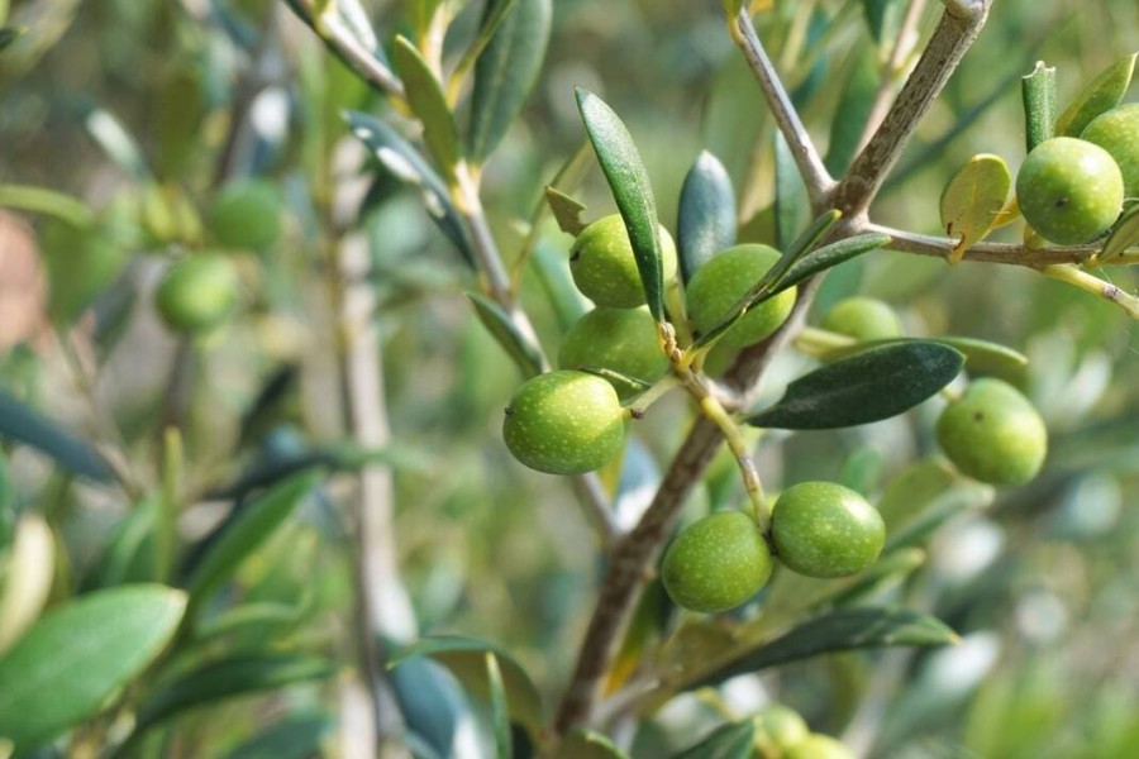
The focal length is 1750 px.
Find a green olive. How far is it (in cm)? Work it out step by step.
Pixel: (565, 423)
Endpoints: (503, 426), (624, 419)
Size in pixels = sqrt((624 - 503)**2 + (426 - 419)**2) = 121 px
Actual size ~ 1.9 cm
Depth = focal length * actual size / size in pixels = 1750 * 1.9 / 121 = 27.5 cm
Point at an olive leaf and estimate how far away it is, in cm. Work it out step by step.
Pixel: (628, 194)
Endpoints: (587, 90), (663, 318)
Size in pixels = sqrt((663 - 587)**2 + (318 - 90)**2) = 240 px
Actual size ~ 3.6 cm
Depth = focal length * actual size / size in pixels = 1750 * 3.6 / 240 = 26.2 cm
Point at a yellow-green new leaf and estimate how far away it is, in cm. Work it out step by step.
Pixel: (975, 201)
Endpoints: (949, 262), (994, 156)
Size in pixels = sqrt((994 - 949)**2 + (262 - 156)**2) = 115 px
Actual size ~ 1.8 cm
Depth = focal length * actual size / size in pixels = 1750 * 1.8 / 115 = 27.4 cm
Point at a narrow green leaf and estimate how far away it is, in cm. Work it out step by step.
Pixel: (839, 639)
Endpoints: (687, 687), (940, 621)
Size in pixels = sqrt((940 - 687)**2 + (687 - 621)**2) = 261 px
Actual size ~ 4.9 cm
Depth = focal length * actual size / size in pixels = 1750 * 4.9 / 261 = 32.9 cm
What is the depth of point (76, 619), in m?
0.300
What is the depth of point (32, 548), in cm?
32.3
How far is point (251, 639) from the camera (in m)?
0.399
